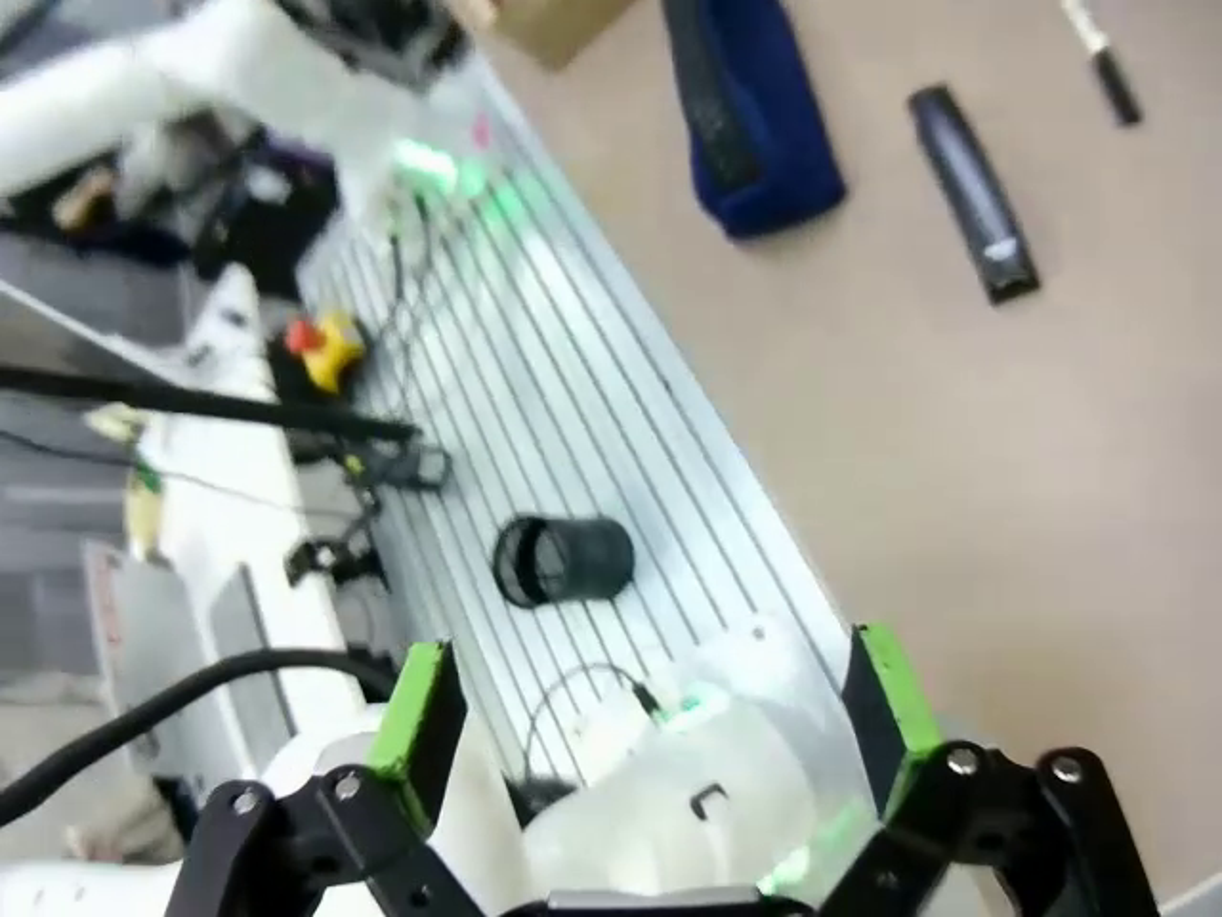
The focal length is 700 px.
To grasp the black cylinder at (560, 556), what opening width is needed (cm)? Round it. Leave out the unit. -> 7
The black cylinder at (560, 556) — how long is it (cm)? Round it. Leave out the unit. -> 12
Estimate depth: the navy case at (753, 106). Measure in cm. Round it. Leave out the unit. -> 34
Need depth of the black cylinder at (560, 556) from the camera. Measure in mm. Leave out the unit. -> 566
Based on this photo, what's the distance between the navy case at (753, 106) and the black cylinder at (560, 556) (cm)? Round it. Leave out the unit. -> 37
